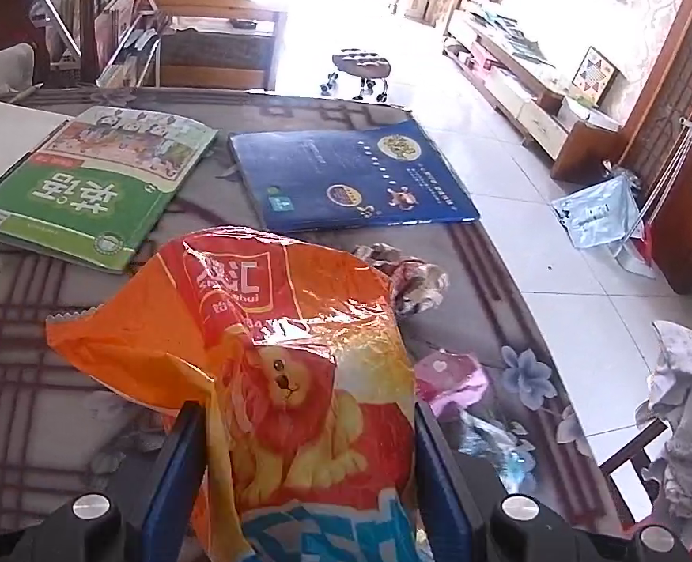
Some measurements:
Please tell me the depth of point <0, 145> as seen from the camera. In this image, the depth of point <0, 145> is roughly 0.45 m.
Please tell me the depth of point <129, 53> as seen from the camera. In this image, the depth of point <129, 53> is roughly 1.25 m.
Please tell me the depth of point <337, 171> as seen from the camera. In this image, the depth of point <337, 171> is roughly 0.54 m.
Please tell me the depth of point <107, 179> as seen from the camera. In this image, the depth of point <107, 179> is roughly 0.44 m.
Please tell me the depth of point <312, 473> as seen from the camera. In this image, the depth of point <312, 473> is roughly 0.09 m.
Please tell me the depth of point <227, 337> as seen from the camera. In this image, the depth of point <227, 337> is roughly 0.11 m.
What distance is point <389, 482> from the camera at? Looking through the camera, point <389, 482> is about 0.09 m away.
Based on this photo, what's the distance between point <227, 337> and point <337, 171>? The distance separating point <227, 337> and point <337, 171> is roughly 0.45 m.
